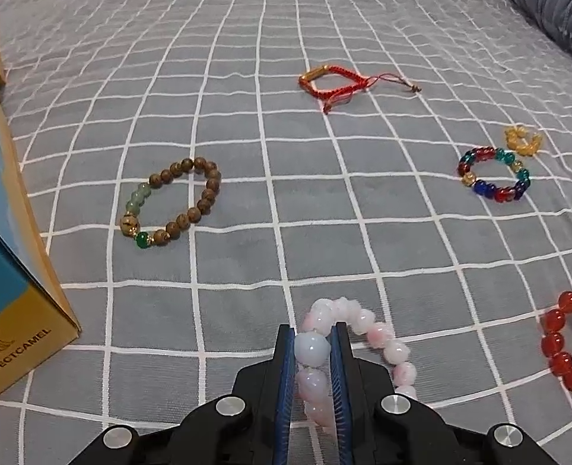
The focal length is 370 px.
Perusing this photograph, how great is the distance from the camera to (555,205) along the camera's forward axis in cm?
23.8

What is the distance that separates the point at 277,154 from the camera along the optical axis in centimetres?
24.3

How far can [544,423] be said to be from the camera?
13.8 cm

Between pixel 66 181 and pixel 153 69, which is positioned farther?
pixel 153 69

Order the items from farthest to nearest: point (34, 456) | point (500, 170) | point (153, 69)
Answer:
point (153, 69) → point (500, 170) → point (34, 456)

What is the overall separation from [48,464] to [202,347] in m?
0.10

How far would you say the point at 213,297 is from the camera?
18.3 centimetres

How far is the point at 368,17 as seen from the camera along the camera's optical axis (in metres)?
0.47

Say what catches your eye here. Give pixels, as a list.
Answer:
- red cord bracelet [334,84]
- pink bead bracelet [375,335]
- multicoloured glass bead bracelet [495,173]
- brown wooden bead bracelet [174,203]

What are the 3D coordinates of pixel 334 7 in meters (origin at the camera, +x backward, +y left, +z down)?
(-0.493, -0.071, -0.356)

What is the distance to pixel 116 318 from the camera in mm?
171

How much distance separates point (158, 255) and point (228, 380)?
0.08 meters

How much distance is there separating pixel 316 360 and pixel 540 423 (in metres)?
0.14

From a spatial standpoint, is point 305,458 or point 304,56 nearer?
point 305,458

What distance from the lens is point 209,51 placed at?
1.162ft

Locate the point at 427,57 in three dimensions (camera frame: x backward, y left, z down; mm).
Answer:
(-389, -170, -218)

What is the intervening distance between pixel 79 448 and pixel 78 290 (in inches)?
3.43

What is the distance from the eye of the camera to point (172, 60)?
33.8cm
